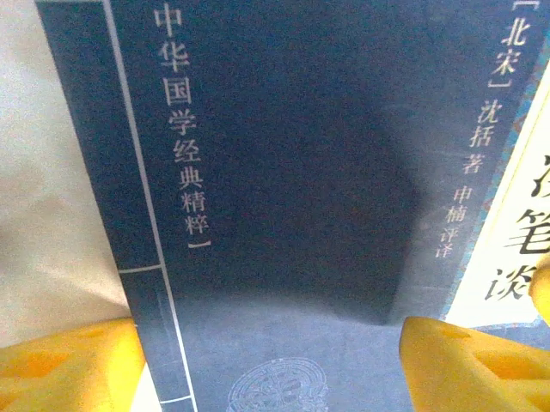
Depth estimate for point (62, 269), please.
[a] 75 millimeters [b] 47 millimeters
a
Need depth of point (476, 354) from the camera.
[a] 70 millimeters [b] 39 millimeters [c] 126 millimeters
a
In this picture, how far from the camera is point (428, 368)?
[a] 43 millimeters [b] 79 millimeters [c] 24 millimeters [d] 13 millimeters
b
